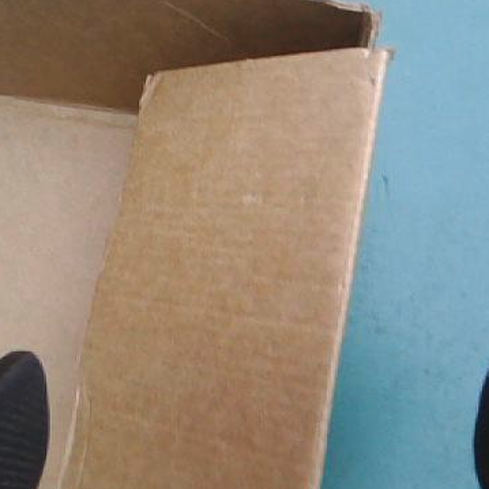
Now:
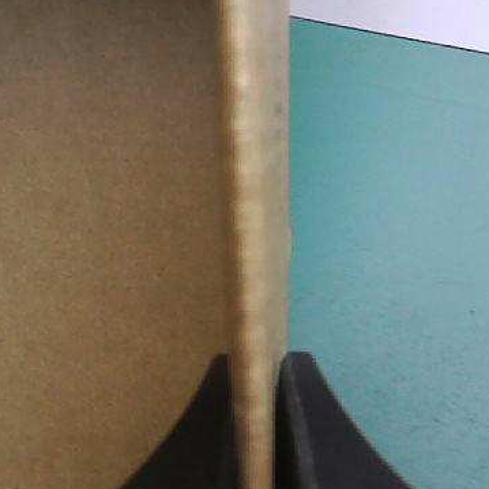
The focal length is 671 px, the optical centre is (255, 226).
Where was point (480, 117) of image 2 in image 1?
out of view
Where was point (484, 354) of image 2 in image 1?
[406, 237]
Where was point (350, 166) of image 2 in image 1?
out of view
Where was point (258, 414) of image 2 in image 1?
moved
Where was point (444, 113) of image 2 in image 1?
out of view
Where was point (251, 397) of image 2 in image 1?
moved
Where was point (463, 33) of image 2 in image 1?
out of view
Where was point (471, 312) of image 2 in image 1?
[388, 177]
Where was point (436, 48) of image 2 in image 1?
out of view
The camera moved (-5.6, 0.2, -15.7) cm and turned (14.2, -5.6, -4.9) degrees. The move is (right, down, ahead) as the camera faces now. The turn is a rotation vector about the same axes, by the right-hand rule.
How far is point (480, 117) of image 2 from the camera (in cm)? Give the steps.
Same point in image 1: out of view, so can't triangulate
Depth ≈ 51.0 cm
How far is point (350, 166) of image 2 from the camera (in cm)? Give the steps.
Same point in image 1: out of view, so can't triangulate
Depth ≈ 50.7 cm
